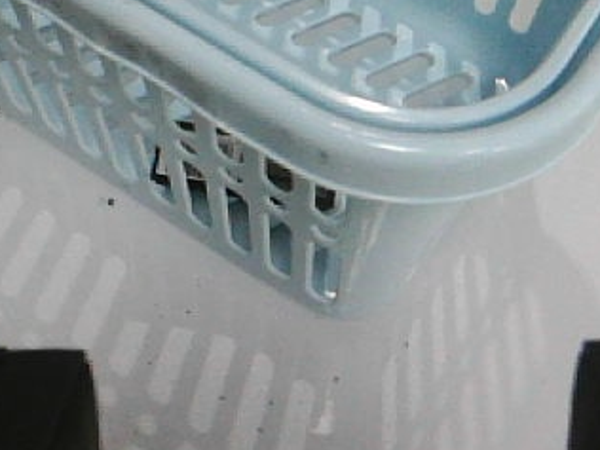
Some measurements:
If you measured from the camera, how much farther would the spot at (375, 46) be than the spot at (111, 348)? Approximately 2.8 inches.
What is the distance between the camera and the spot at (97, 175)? Approximately 16.5 inches.
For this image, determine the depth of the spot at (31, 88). Approximately 14.8 inches.
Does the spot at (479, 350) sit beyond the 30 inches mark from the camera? No.
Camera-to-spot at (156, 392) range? Approximately 14.9 inches.
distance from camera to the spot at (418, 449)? Approximately 14.7 inches.
